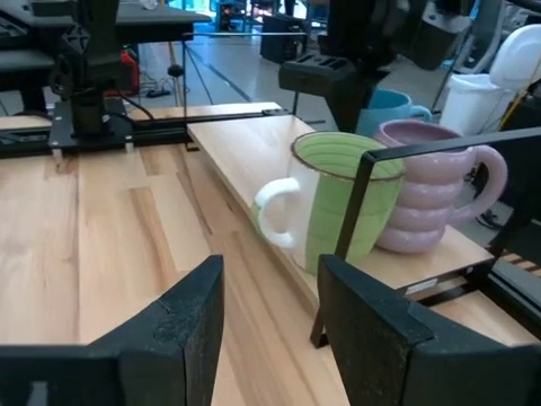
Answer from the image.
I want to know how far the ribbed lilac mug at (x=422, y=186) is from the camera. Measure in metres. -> Roughly 0.311 metres.
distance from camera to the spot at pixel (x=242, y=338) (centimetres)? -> Roughly 30.8 centimetres.
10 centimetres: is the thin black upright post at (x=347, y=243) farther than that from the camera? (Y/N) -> Y.
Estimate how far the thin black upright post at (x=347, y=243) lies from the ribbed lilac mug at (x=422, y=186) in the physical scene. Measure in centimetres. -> Roughly 10.6 centimetres.
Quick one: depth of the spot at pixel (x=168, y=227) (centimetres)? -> Roughly 42.4 centimetres.
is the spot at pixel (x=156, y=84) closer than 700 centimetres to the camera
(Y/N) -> Y.
